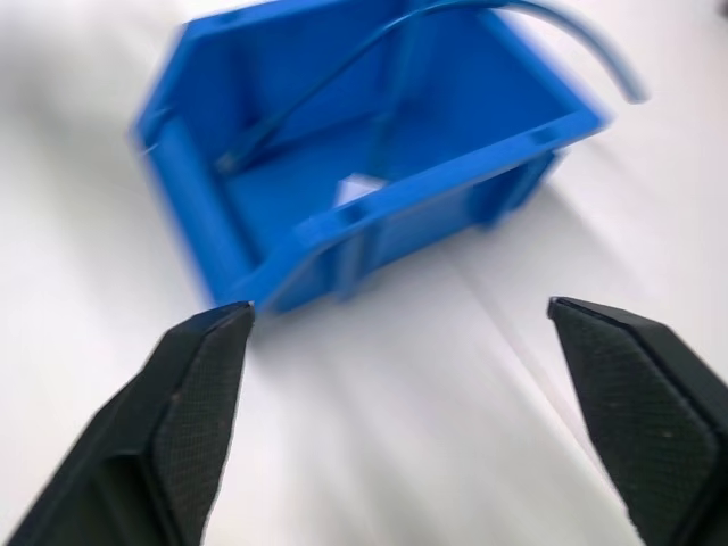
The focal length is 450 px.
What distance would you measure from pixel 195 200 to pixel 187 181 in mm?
10

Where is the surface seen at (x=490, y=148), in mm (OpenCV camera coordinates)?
(50, -48, 170)

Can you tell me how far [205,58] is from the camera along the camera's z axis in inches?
7.50

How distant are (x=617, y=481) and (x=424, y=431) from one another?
127 mm

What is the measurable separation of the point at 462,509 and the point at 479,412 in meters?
0.04

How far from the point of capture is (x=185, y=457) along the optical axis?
65 millimetres

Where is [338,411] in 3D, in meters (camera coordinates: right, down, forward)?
(-0.009, 0.061, 0.200)

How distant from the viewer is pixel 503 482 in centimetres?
19.2

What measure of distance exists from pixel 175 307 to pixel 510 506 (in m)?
0.17

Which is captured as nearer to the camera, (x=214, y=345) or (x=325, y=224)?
(x=214, y=345)

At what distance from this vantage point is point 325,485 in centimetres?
18.7

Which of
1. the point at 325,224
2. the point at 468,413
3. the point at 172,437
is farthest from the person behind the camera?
the point at 468,413

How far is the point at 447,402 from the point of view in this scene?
0.21 m

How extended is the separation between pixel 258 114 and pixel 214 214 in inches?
2.87

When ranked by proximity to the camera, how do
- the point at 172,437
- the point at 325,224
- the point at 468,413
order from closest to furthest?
1. the point at 172,437
2. the point at 325,224
3. the point at 468,413

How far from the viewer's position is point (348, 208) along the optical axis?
0.15 metres

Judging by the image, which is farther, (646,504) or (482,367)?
(482,367)

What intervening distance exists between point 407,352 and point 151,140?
0.15 metres

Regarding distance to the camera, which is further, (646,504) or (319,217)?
(319,217)

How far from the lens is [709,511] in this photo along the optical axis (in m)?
0.06

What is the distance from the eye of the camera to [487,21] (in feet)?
0.70

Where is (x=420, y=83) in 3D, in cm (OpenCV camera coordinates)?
(3.5, -10.8, 25.4)

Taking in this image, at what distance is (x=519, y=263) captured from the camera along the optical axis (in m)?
0.24
